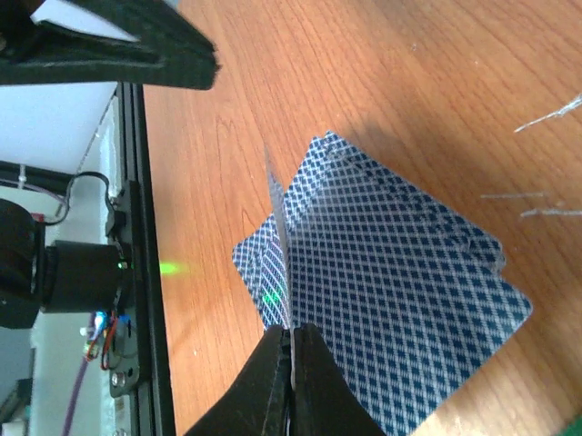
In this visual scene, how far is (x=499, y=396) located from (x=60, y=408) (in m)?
0.555

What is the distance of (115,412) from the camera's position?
0.316 meters

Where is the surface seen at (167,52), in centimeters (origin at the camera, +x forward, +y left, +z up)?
(9.9, 3.4, 4.6)

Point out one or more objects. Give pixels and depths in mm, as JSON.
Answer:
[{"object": "black frame rail", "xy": [136, 227], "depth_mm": 334}]

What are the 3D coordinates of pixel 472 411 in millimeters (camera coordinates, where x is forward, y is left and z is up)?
(109, -56, -61)

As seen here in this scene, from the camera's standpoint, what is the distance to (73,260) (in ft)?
0.950

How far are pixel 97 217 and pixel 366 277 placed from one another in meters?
0.443

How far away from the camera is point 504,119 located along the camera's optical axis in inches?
4.54

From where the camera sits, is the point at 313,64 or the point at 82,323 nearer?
the point at 313,64

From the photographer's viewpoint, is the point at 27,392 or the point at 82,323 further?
the point at 27,392

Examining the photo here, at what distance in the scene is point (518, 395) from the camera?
0.331 ft

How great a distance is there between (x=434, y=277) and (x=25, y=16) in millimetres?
146

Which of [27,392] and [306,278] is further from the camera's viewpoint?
[27,392]

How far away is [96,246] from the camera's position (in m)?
0.316

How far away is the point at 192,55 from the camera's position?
0.099 m

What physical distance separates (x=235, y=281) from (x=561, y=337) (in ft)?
0.526

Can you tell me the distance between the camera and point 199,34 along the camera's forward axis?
9.8cm

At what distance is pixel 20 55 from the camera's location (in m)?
0.109
